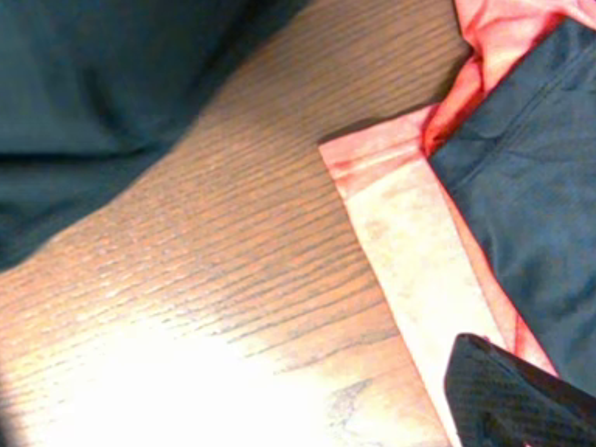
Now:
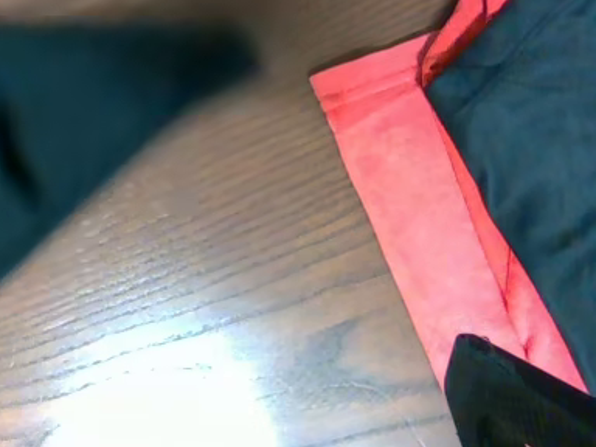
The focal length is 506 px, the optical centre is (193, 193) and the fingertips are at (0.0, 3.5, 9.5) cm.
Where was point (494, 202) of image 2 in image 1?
[500, 266]
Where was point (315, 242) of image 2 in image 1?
[327, 304]
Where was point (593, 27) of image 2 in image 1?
[585, 101]
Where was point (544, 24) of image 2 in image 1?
[538, 98]
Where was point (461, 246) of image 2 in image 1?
[470, 308]
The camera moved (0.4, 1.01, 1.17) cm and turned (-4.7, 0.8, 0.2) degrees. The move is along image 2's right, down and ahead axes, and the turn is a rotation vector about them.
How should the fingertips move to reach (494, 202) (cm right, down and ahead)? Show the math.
In image 1: (500, 266)
Lens distortion: small
With the camera's turn undone = (500, 266) rotated by (4.7, -0.8, -0.2) degrees = (488, 223)
Disparity in y = 223 - 202 = 21 px
Pixels from centre = 223 - 193 = 30 px
Depth = (focal length * move down - pixels from centre * move ahead) / disparity = (506 * 1.01 - 30 * 1.17) / 21 = (511.06 - 35.1) / 21 = 475.96 / 21 = 22.7 cm
Right of the camera = (x - centre x) * depth / focal length = (494 - 193) * 22.7 / 506 = 13.5 cm
Down from the camera = (y - centre y) * depth / focal length = (202 - 193) * 22.7 / 506 = 0.4 cm
Offset = (right, down, depth) - fingertips = (13.5, 0.4, 22.7) - (0.0, 3.5, 9.5) = (13.5, -3.1, 13.2) cm
If I closed now, would that point be between the fingertips? no
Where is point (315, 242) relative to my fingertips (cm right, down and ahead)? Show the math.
In image 1: (327, 304)
Lens distortion: small
With the camera's turn undone = (327, 304) rotated by (4.7, -0.8, -0.2) degrees = (318, 260)
Disparity in y = 260 - 242 = 18 px
Pixels from centre = 260 - 193 = 67 px
Depth = (focal length * move down - pixels from centre * move ahead) / disparity = (506 * 1.01 - 67 * 1.17) / 18 = (511.06 - 78.39) / 18 = 432.67 / 18 = 24.0 cm
Right of the camera = (x - centre x) * depth / focal length = (315 - 193) * 24.0 / 506 = 5.8 cm
Down from the camera = (y - centre y) * depth / focal length = (242 - 193) * 24.0 / 506 = 2.3 cm
Offset = (right, down, depth) - fingertips = (5.8, 2.3, 24.0) - (0.0, 3.5, 9.5) = (5.8, -1.2, 14.5) cm
If I closed now, would that point be between the fingertips? no
